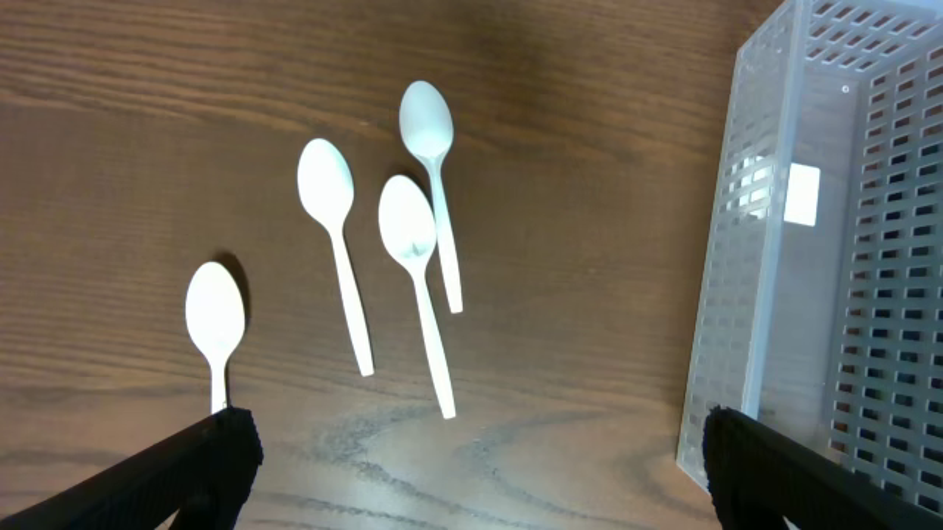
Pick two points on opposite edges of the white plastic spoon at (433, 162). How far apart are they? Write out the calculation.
Actual span ≈ 16.5 cm
Edge pixels: (417, 81), (462, 306)
Span in pixels = √((462 − 417)² + (306 − 81)²) = 229 px
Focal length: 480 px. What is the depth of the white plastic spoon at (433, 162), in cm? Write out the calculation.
Distance = focal length × actual span / span in pixels = 480 × 16.5 / 229 = 34.6 cm
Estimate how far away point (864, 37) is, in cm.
32.7
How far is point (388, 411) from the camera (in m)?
0.327
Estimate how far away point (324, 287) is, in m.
0.331
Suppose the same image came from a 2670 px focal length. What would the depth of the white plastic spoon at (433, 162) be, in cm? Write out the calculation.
Distance = focal length × actual span / span in pixels = 2670 × 16.5 / 229 = 192.4 cm
